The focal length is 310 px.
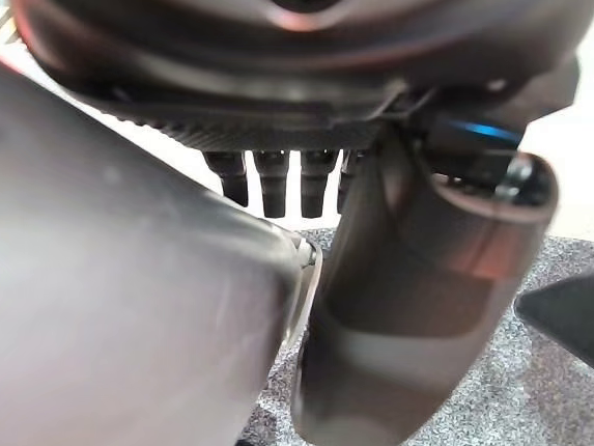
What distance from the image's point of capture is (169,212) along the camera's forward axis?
6.6 centimetres

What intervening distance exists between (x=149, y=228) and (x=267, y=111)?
32mm

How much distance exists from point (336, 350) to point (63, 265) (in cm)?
5.9

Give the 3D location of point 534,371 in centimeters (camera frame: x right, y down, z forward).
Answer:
(35.2, 22.1, 46.0)

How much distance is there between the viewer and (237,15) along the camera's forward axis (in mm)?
44

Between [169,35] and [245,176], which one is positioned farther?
[245,176]

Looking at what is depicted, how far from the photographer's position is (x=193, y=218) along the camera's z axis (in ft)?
0.23

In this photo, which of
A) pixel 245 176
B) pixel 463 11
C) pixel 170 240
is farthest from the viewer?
pixel 245 176

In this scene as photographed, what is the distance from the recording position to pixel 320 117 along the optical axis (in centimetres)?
6.1

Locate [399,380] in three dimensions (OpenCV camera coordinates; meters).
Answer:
(0.024, 0.037, 0.074)

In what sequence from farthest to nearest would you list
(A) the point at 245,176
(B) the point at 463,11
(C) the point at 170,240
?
(A) the point at 245,176 > (C) the point at 170,240 > (B) the point at 463,11

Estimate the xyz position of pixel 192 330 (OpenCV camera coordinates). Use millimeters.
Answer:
(-23, 23, 68)

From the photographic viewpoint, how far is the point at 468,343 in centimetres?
6.7

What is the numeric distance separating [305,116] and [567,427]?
633 mm

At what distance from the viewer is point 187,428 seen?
0.07 metres

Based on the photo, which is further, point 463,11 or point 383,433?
point 383,433

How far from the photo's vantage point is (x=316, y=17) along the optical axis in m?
0.04

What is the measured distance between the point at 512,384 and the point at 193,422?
0.55 m

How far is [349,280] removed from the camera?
0.231 ft

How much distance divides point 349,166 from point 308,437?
0.331ft

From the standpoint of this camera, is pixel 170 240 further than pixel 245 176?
No

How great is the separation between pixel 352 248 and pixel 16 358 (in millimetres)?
59

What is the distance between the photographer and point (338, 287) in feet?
0.24
